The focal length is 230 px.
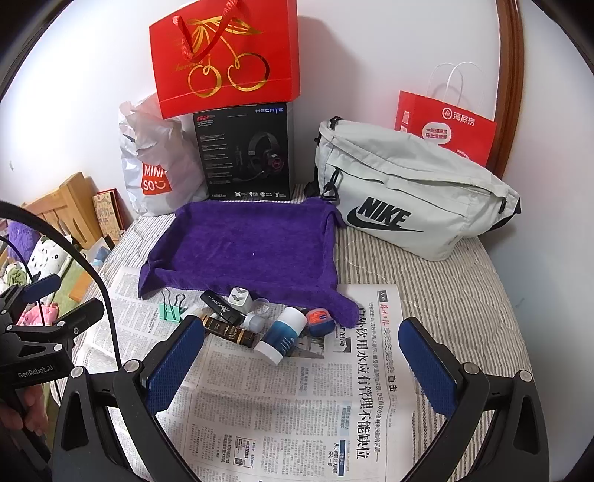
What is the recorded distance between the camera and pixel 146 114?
32.1cm

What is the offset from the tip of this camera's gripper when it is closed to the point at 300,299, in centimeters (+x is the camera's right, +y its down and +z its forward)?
(-0.2, 3.1, 19.2)

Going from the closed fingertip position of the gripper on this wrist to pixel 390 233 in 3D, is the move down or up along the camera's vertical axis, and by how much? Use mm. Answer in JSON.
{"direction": "up", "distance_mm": 72}

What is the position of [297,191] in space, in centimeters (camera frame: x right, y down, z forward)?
(-1.1, -15.8, 57.2)

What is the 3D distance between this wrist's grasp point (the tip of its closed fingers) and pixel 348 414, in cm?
18.1

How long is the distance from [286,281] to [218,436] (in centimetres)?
25.3

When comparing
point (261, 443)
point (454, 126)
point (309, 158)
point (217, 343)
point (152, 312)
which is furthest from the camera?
point (309, 158)

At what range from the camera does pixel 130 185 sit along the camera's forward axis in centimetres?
44.5

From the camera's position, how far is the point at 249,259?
0.396m

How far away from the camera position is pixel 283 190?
0.519 meters

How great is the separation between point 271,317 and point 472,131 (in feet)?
1.828

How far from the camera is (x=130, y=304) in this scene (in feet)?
1.066

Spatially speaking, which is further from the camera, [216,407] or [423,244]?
[423,244]

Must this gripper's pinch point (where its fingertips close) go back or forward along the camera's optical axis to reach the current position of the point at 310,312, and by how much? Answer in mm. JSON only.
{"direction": "forward", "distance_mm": 176}

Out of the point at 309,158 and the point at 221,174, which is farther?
the point at 309,158

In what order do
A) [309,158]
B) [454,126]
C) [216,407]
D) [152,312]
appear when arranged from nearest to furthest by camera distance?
1. [216,407]
2. [152,312]
3. [454,126]
4. [309,158]

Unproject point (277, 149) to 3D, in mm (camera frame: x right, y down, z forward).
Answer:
(-52, -218, 447)

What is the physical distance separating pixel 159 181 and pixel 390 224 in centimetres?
48.8

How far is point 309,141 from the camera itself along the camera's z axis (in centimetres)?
52.2

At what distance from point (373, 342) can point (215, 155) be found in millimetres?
485

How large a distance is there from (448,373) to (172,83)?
58.8cm

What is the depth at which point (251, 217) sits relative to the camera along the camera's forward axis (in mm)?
474

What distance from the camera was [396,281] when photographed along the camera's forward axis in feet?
1.185

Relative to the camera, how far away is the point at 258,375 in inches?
10.11

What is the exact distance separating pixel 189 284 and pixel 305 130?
43.3 centimetres

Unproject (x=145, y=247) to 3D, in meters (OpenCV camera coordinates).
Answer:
(-0.355, -0.013, 0.434)

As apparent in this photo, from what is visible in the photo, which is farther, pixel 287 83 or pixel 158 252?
pixel 158 252
